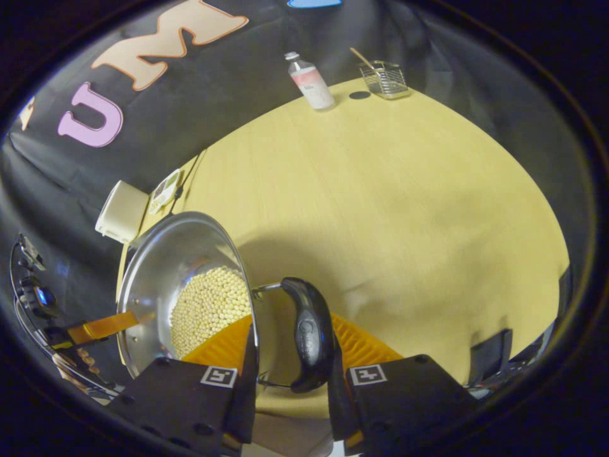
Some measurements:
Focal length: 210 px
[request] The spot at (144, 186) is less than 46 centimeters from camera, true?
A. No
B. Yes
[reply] A. No
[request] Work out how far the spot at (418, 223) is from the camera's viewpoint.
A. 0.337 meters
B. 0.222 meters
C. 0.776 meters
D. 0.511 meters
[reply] B. 0.222 meters
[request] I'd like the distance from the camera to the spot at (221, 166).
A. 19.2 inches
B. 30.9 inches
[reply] A. 19.2 inches
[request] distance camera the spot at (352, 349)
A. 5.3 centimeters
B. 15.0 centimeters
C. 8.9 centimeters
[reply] C. 8.9 centimeters
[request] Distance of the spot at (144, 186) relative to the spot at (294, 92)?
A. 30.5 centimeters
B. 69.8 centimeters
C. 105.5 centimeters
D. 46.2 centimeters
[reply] B. 69.8 centimeters
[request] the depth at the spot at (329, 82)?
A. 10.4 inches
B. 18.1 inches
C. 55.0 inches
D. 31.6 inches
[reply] B. 18.1 inches
